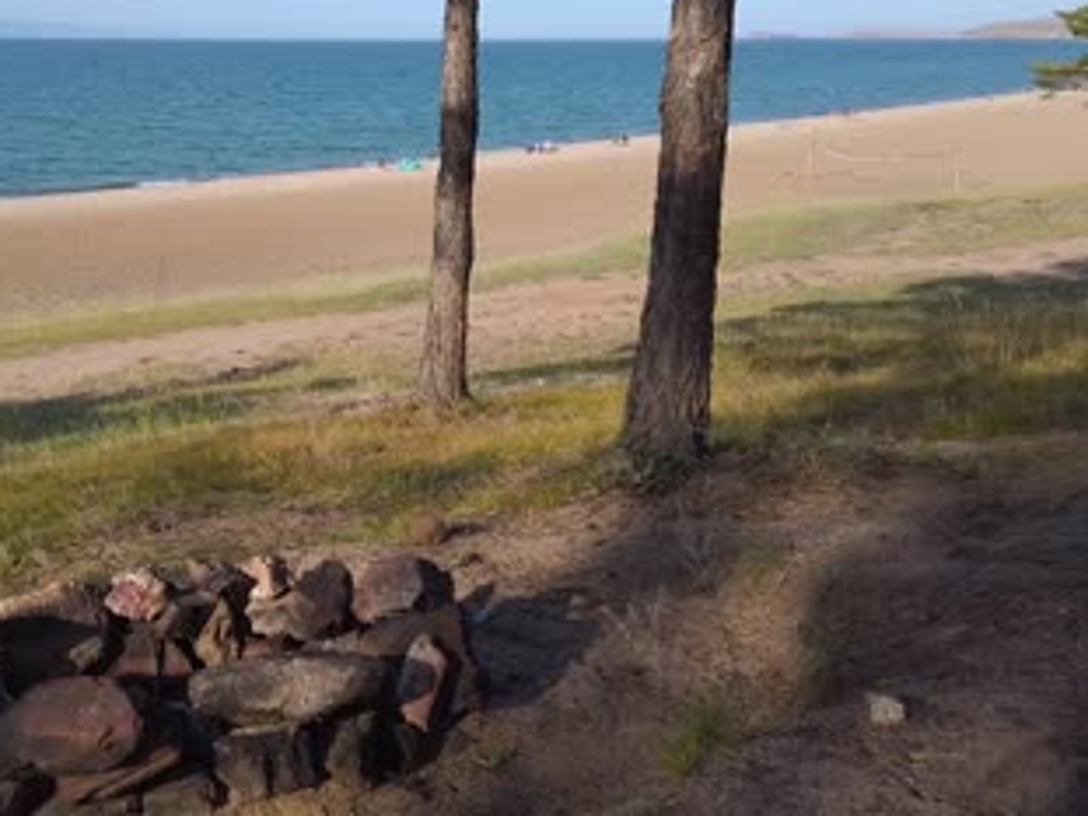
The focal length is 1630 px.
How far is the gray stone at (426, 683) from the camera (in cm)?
484.2
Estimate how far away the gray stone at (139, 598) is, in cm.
523.8
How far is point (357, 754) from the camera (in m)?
4.598
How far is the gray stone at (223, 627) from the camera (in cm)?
517.4
